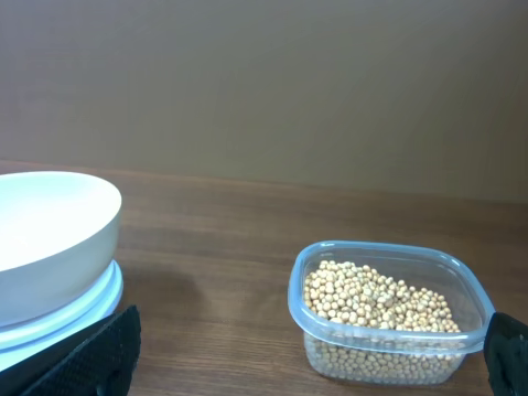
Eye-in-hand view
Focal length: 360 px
(1) In the image, should the container seen at (411, 357) move up or down to reach the bowl seen at (42, 215)?
A) up B) down
Solution: A) up
(2) Which horizontal direction in the frame leads the bowl seen at (42, 215) to the container seen at (411, 357)?
A) left B) right
Solution: B) right
(3) Hey, if I nudge the gripper 24 cm forward, are the fingertips going to end up past the container seen at (411, 357)?
A) No B) Yes
Solution: B) Yes
